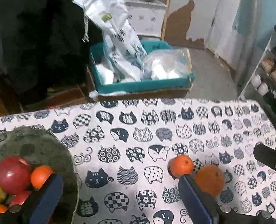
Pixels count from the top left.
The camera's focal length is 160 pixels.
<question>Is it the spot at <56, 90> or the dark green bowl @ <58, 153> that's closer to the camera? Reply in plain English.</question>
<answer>It looks like the dark green bowl @ <58, 153> is nearer.</answer>
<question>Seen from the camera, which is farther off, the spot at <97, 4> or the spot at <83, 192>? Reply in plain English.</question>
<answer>The spot at <97, 4> is further away.</answer>
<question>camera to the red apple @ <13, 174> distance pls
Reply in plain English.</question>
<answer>It's 180 millimeters away.</answer>
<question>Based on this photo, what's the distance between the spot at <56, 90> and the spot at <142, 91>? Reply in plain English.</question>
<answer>Roughly 470 millimeters in a straight line.</answer>
